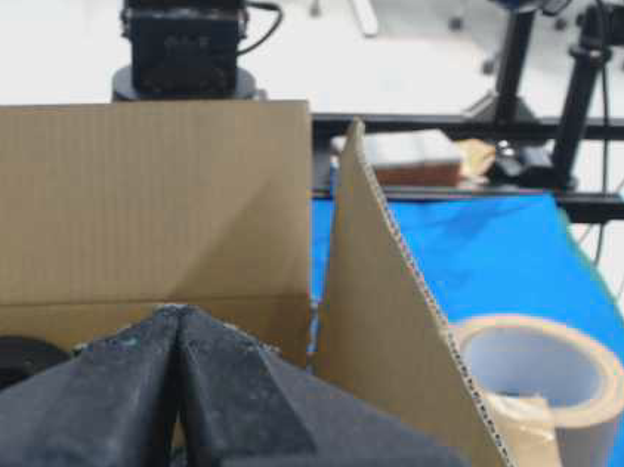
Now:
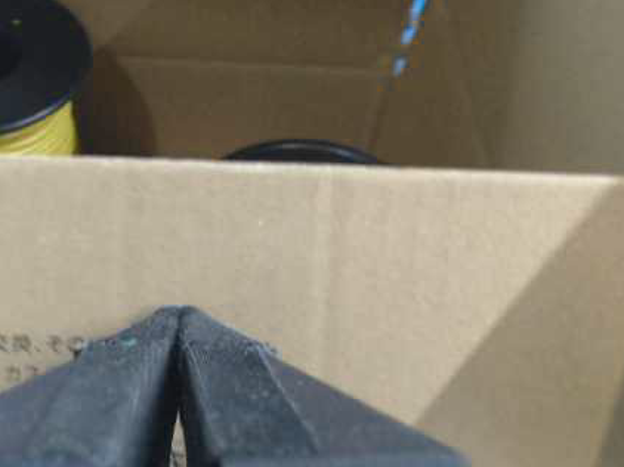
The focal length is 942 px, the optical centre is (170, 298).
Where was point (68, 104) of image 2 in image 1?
hidden
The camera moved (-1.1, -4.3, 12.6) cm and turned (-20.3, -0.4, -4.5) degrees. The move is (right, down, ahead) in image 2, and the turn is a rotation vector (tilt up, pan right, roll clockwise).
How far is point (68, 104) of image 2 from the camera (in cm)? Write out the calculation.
Match in image 1: hidden, so can't triangulate
Depth ≈ 32.5 cm
